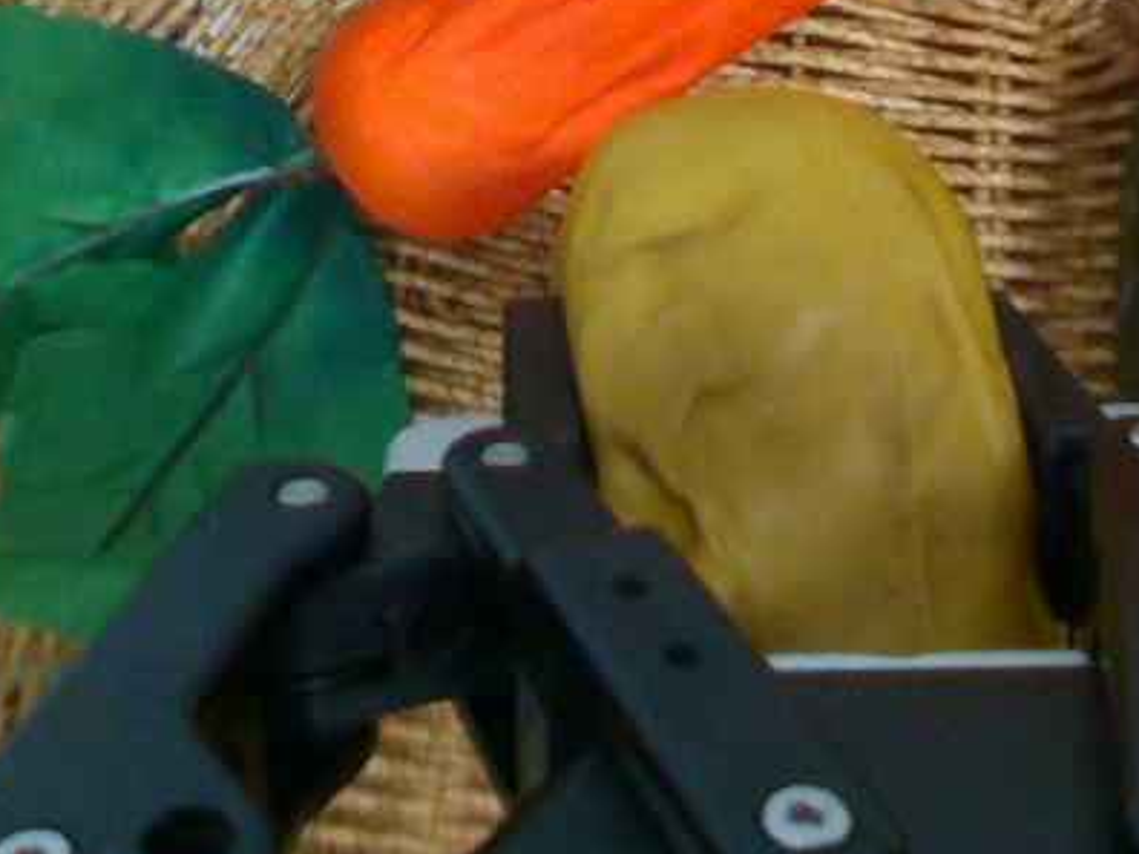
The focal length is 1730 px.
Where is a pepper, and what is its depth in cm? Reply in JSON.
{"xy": [772, 283], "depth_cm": 16.1}
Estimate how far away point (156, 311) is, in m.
0.28
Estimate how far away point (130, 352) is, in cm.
27.7
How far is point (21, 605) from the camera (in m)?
0.26
